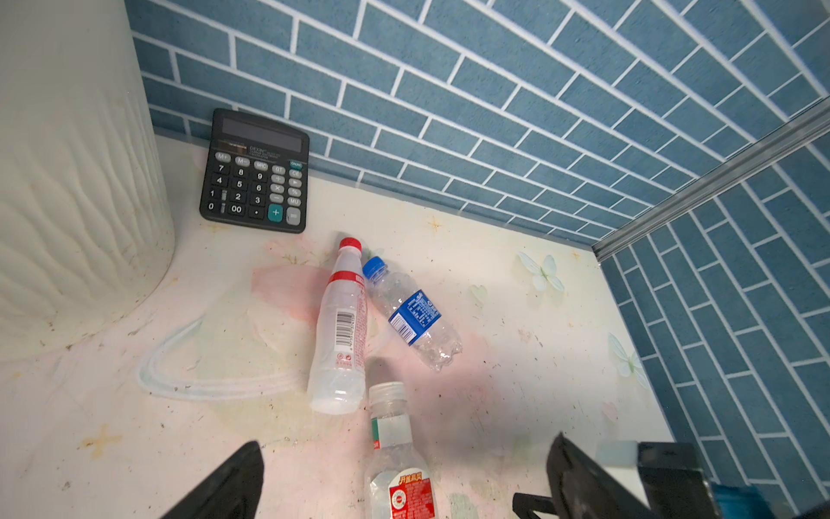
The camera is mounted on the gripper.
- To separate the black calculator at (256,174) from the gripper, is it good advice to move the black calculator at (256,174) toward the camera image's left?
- Yes
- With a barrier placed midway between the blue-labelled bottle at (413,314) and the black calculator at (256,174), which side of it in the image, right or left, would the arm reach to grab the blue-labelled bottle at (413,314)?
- Right
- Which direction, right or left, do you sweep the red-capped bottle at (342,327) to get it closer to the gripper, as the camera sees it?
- Right
